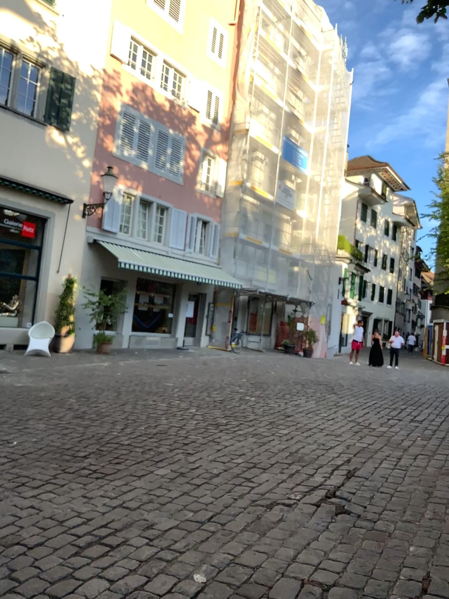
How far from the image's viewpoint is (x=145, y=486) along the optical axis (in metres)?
3.63

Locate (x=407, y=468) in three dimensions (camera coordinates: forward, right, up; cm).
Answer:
(423, 155, -148)

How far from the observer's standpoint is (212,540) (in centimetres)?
279

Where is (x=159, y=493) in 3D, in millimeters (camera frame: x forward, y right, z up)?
(3494, -450, -1399)

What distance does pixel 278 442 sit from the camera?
497 centimetres

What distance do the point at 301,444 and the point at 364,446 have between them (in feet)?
1.99

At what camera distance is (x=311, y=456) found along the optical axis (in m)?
4.51

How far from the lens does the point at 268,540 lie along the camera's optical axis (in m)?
2.81

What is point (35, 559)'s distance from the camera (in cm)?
254

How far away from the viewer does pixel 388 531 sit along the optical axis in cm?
298

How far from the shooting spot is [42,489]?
11.5ft

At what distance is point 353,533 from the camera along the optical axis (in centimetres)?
293

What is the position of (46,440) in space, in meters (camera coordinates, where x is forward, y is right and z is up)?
(4.81, -1.70, -1.41)

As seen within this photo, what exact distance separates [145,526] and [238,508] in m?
0.64
